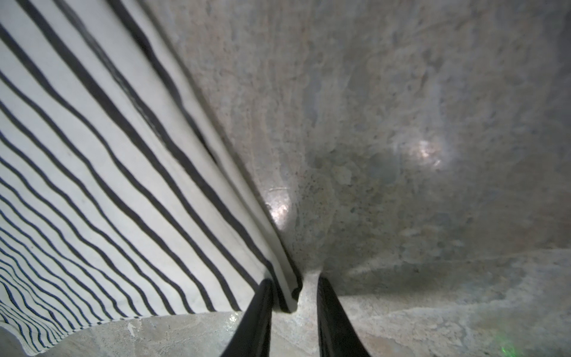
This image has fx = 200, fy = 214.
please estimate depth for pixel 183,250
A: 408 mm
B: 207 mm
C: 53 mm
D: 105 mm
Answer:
D: 105 mm
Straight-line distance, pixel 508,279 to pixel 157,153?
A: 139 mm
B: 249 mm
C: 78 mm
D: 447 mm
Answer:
A: 139 mm
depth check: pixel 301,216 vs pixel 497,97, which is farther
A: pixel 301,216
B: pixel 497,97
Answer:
A: pixel 301,216
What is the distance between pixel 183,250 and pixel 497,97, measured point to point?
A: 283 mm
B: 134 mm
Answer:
B: 134 mm
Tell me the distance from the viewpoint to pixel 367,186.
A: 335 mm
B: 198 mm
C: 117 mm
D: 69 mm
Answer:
D: 69 mm
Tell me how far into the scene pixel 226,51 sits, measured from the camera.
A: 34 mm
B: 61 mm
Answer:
B: 61 mm
